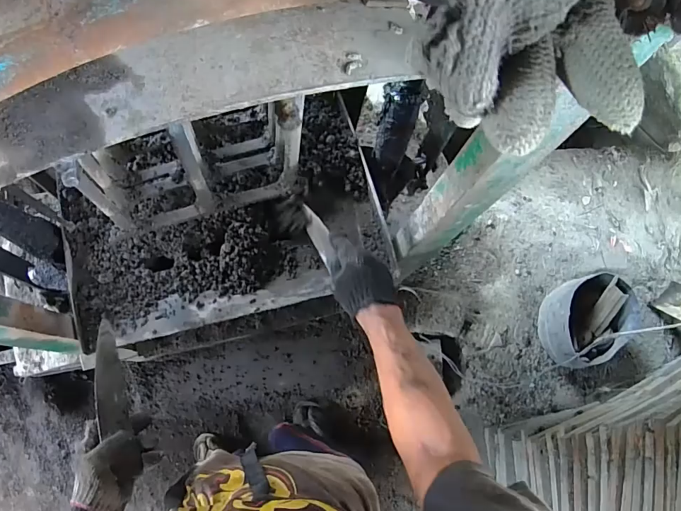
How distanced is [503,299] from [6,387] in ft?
5.722

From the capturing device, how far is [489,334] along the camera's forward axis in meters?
1.355

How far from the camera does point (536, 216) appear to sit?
1.525 metres

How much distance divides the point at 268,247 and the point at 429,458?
0.457m

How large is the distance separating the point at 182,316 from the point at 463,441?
49.5cm

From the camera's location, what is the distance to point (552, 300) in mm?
1291

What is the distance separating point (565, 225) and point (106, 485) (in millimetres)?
1634

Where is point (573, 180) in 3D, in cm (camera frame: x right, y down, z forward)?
(97.4, -32.5, 160.3)

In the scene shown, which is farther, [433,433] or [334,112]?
[334,112]

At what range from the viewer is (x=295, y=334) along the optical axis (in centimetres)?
136.5

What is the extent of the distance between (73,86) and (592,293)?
142.5 centimetres

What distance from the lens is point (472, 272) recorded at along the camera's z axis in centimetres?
145.6

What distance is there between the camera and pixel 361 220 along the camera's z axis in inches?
31.34

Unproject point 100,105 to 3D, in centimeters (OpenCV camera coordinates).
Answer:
(-18.7, -12.8, 30.0)

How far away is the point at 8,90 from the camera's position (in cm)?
25.8

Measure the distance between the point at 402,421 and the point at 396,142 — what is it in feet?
1.544

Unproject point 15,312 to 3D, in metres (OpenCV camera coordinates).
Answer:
(-0.434, 0.070, 0.465)

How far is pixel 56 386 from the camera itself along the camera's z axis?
3.999ft

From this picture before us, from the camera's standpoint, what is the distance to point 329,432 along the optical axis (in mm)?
1223
